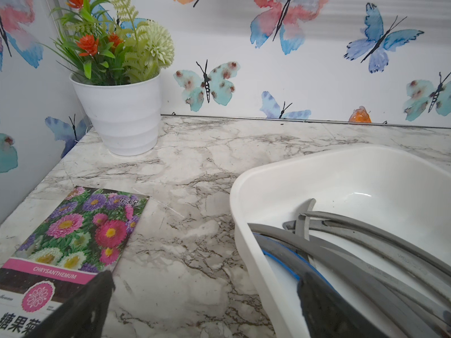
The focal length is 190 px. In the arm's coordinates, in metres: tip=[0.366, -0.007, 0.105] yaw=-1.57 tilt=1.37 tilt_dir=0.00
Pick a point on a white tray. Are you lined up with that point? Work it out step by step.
White tray: at (375, 184)
Spot straight below the gripper: (198, 335)
Gap right in the image: about 0.240 m
Gap up in the image: about 0.150 m
Image right, in the arm's axes = (cos(yaw), sin(yaw)) = (cos(-1.57), sin(-1.57)) = (0.001, -1.000)
Image up, in the arm's axes = (-sin(yaw), cos(yaw)) = (1.000, 0.001)
Move = gap right * image right + gap up * image up = 0.240 * (0.001, -1.000) + 0.150 * (1.000, 0.001) = (0.150, -0.240) m
New position = tip + move = (0.366, -0.007) + (0.150, -0.240) = (0.516, -0.247) m
Distance to move = sqrt(0.150^2 + (-0.240)^2) = 0.283 m
Lined up (within 0.02 m)? 0.283 >= 0.02, so no
